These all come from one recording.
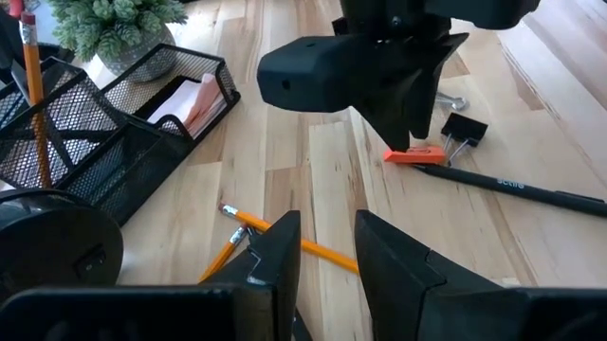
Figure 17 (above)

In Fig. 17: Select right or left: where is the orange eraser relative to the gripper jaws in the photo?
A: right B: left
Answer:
A
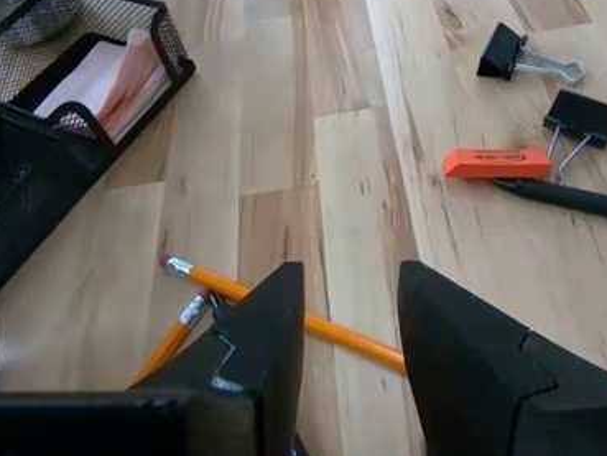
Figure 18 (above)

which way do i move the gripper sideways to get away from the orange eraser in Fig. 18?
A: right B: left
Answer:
B
